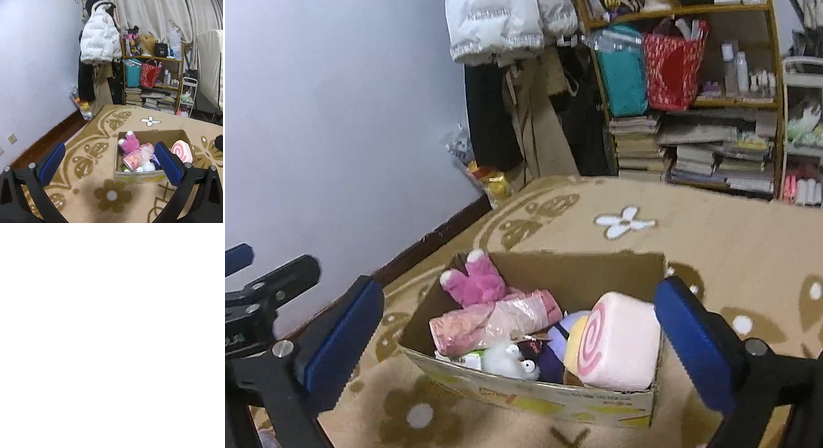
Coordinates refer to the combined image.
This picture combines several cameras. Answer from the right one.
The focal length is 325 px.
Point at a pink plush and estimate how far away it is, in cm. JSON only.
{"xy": [476, 280], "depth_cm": 34.1}
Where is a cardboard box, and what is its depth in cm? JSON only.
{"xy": [574, 264], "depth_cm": 32.9}
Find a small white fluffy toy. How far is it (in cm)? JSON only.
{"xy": [508, 357], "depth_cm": 28.2}
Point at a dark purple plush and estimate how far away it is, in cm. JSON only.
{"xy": [555, 349], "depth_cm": 30.5}
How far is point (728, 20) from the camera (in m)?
0.902
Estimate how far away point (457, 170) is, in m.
1.464
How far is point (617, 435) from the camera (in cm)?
23.1
